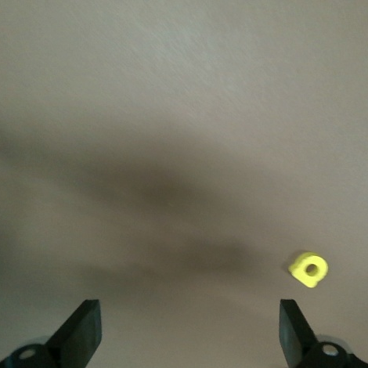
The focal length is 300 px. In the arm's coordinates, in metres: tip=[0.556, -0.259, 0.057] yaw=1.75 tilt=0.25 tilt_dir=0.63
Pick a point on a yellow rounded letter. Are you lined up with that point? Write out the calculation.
Yellow rounded letter: at (308, 268)
Going straight down, the gripper lands at: (186, 249)
Offset right in the picture: about 0.096 m
Offset up in the picture: about -0.025 m
Picture right, in the arm's axes = (cos(yaw), sin(yaw)) = (cos(1.75), sin(1.75)) = (-0.178, 0.984)
Picture up, in the arm's axes = (-sin(yaw), cos(yaw)) = (-0.984, -0.178)
Move = offset right * picture right + offset up * picture up = 0.096 * (-0.178, 0.984) + (-0.025) * (-0.984, -0.178) = (0.008, 0.099) m
Target = tip + move = (0.556, -0.259) + (0.008, 0.099) = (0.564, -0.160) m
Distance to move = sqrt(0.008^2 + 0.099^2) = 0.099 m
Lined up (within 0.02 m)? 0.099 >= 0.02, so no
